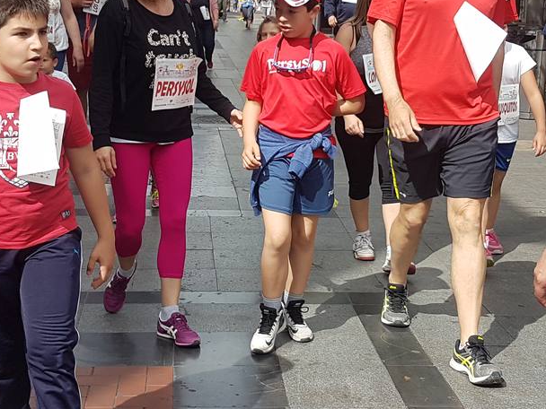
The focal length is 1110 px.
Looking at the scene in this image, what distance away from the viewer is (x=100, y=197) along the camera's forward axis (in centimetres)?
342

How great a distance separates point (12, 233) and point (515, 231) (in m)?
4.68

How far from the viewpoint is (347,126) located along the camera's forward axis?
4862mm

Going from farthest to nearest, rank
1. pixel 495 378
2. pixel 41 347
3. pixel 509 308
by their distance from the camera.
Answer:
pixel 509 308 → pixel 495 378 → pixel 41 347

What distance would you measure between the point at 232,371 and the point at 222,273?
63.6 inches

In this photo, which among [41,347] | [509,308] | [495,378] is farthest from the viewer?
[509,308]

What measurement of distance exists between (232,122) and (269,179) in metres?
0.47

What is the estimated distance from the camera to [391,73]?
457cm

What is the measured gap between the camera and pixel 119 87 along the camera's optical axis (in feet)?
15.7

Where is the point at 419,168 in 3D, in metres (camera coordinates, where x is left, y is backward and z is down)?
(-0.62, -4.67, -0.15)

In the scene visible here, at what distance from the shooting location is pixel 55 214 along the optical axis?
3.30 m

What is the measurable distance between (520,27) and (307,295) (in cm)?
868

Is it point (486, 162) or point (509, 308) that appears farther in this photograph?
point (509, 308)

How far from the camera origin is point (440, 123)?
4577 mm

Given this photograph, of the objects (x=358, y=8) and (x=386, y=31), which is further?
(x=358, y=8)

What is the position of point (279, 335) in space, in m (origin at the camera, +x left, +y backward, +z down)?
(-0.03, -5.02, 0.59)

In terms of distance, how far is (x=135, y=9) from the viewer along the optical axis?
15.7 feet

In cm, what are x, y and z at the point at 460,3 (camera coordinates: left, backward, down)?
(-76, -451, -82)

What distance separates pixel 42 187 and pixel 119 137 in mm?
1580

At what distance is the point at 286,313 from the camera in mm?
5028

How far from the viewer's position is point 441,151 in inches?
183

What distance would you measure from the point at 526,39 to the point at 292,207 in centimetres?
458

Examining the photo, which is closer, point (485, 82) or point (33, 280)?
point (33, 280)
